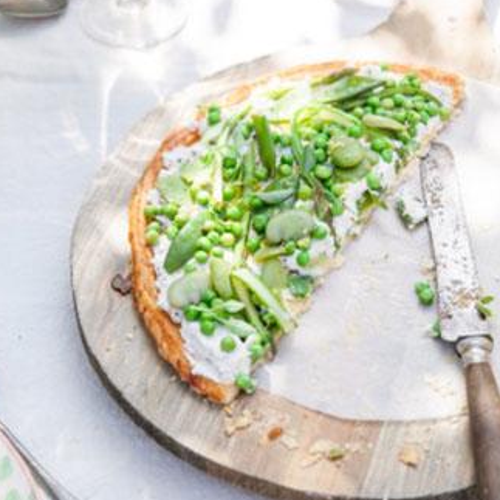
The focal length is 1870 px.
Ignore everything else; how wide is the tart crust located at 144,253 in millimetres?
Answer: approx. 124 mm
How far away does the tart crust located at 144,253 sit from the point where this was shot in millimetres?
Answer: approx. 1004 mm
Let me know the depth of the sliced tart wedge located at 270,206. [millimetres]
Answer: approx. 1011 mm
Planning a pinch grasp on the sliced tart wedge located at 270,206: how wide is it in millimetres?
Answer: approx. 113 mm
